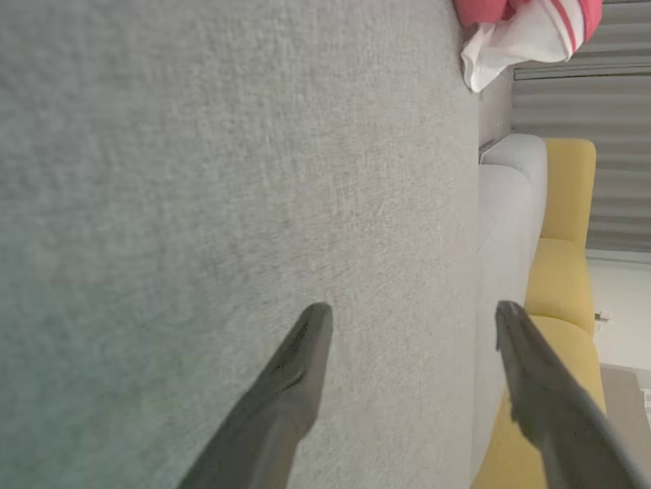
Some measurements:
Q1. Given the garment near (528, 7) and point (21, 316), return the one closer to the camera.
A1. point (21, 316)

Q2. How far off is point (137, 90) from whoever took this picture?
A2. It's roughly 89 mm from the lens.

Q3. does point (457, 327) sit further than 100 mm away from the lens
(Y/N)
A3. Y.

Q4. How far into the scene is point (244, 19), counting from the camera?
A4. Estimated at 107 mm.

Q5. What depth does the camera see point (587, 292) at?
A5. It's roughly 1800 mm from the lens.

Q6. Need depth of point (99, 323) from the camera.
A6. Close to 86 mm.

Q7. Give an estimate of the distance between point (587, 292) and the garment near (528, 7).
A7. I get 1975 mm.

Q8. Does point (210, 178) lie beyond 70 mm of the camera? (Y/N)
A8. Y.

